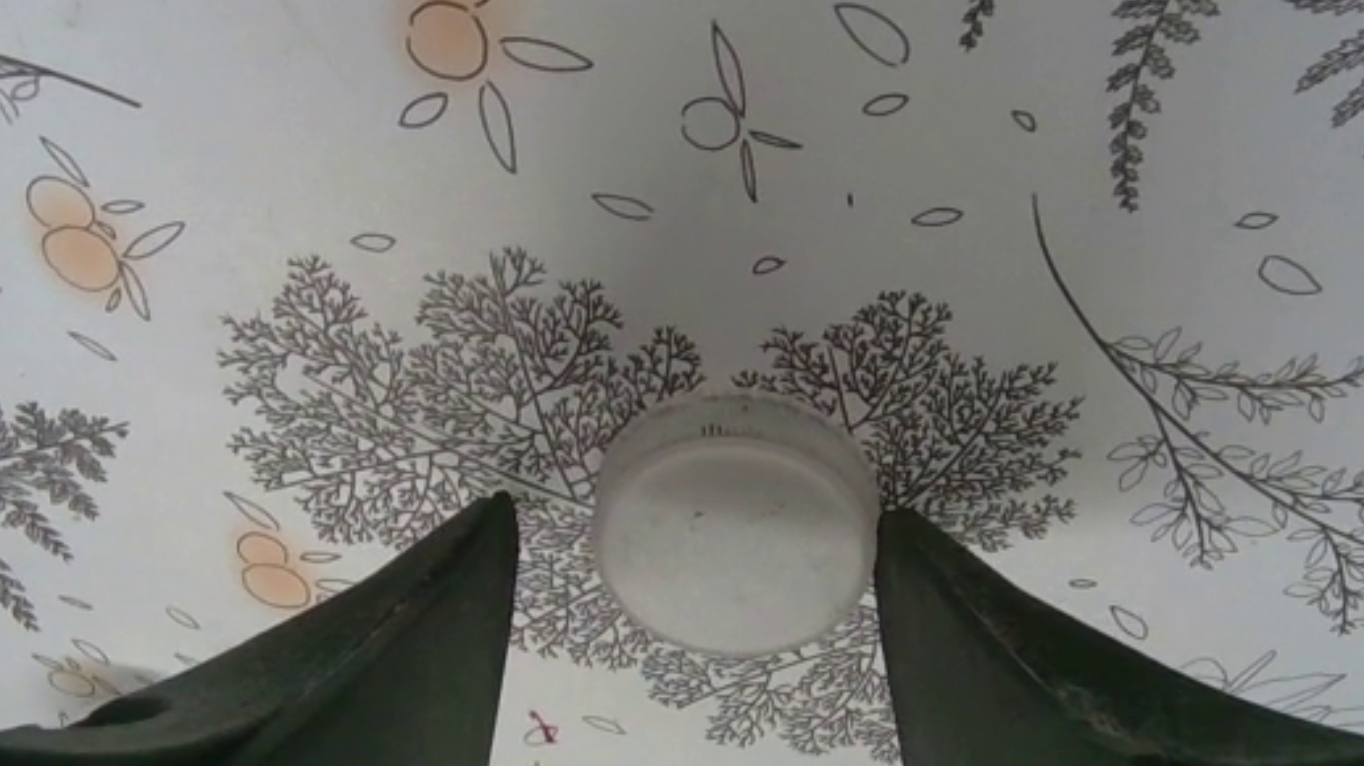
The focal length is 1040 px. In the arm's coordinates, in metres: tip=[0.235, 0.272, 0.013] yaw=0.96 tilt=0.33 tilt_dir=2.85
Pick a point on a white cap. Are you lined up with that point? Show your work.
White cap: pixel (730, 522)
Spot straight below the gripper: (693, 523)
Gap right in the image ≈ 0.006 m
Gap up in the image ≈ 0.007 m
Image right, in the arm's axes = (cos(yaw), sin(yaw)) = (cos(0.96), sin(0.96)) = (0.574, 0.819)
Image up, in the arm's axes = (-sin(yaw), cos(yaw)) = (-0.819, 0.574)
Move = gap right × image right + gap up × image up = 0.006 × (0.574, 0.819) + 0.007 × (-0.819, 0.574) = (-0.002, 0.009) m
Goal = tip + move = (0.235, 0.272) + (-0.002, 0.009) = (0.233, 0.281) m
Distance to move = √((-0.002)² + 0.009²) = 0.009 m
Lined up (within 0.02 m)? 0.009 < 0.02, so yes
